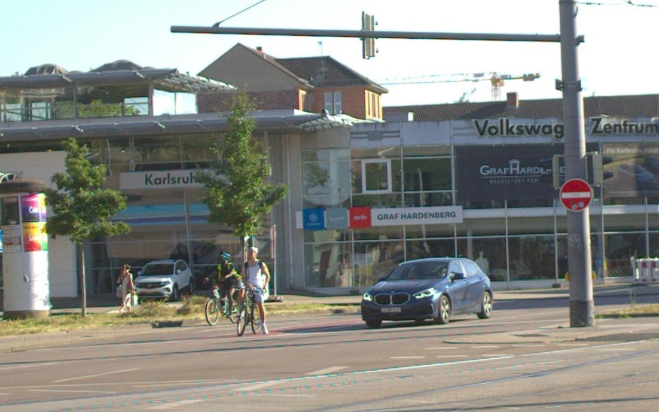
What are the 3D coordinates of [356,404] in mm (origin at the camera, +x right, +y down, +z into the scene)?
(278, 2055, 21303)

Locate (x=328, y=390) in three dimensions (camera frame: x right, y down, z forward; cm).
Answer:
(-2, 211, 2348)

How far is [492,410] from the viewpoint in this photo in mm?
19716

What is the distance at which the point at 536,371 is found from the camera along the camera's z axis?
25.9 metres

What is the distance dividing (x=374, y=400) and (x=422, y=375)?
442 centimetres

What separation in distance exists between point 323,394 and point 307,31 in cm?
1771

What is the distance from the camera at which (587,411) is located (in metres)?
19.2

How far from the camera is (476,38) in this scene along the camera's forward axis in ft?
127

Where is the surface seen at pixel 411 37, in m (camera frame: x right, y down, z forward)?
(1.57, -3.17, 39.01)

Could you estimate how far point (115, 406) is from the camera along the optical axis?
72.4 ft

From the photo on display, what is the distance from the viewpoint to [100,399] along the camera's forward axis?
2332cm

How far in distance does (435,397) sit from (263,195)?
154ft

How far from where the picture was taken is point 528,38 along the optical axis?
125ft

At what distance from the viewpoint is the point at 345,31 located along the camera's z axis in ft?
130

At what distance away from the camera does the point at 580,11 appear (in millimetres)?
37687
